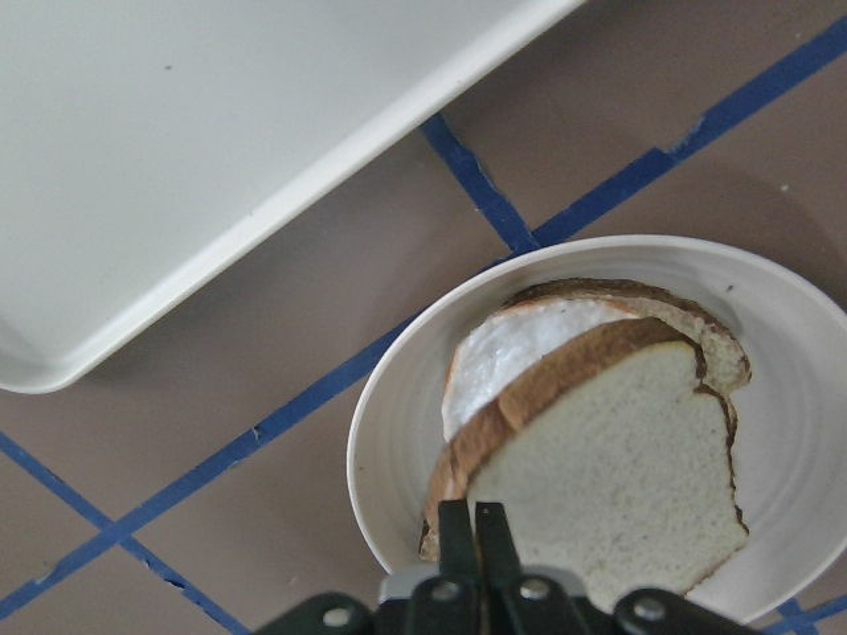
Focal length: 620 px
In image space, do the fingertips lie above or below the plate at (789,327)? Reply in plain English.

In the photo, the fingertips are below the plate at (789,327).

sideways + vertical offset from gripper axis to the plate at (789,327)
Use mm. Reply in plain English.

Go 114 mm to the right and 48 mm up.

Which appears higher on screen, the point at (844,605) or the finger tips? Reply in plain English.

The finger tips are higher in the photo.

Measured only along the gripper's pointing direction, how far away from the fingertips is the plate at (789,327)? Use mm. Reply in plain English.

About 59 mm.

